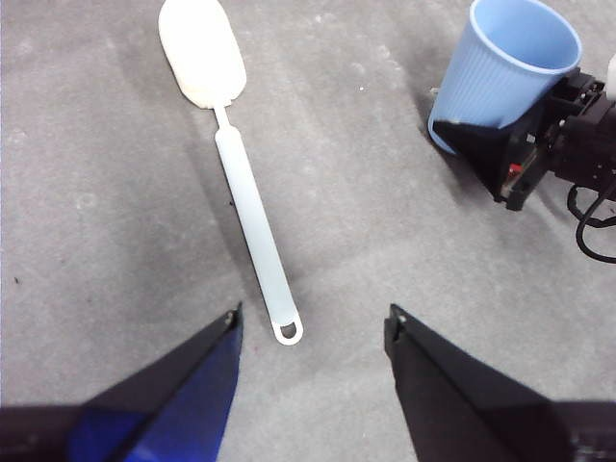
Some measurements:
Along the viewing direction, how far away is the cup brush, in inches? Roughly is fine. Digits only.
12
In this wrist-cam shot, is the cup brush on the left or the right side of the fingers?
left
